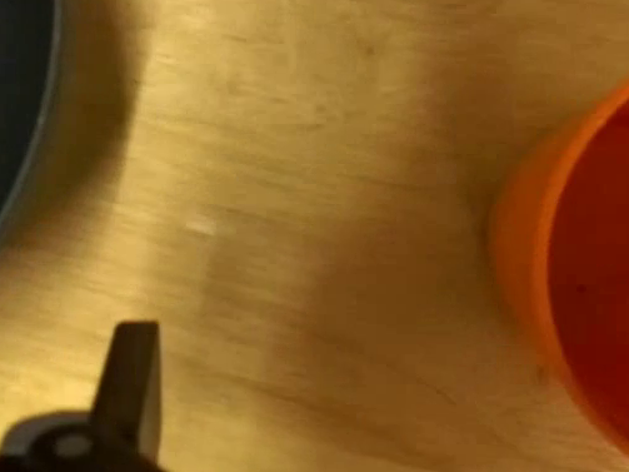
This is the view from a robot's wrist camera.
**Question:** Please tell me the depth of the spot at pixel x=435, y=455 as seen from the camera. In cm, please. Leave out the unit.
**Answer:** 25.2

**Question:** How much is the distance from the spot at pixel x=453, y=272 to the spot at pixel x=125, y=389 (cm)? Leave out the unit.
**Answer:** 13.6

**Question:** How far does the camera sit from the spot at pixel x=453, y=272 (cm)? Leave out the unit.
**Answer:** 24.9

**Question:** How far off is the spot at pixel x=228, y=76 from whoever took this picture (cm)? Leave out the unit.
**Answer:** 24.3

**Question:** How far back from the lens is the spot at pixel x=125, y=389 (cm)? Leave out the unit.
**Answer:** 12.9

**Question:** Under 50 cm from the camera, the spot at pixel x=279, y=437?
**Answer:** yes

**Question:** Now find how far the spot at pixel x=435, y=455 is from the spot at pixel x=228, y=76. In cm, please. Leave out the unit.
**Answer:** 11.7

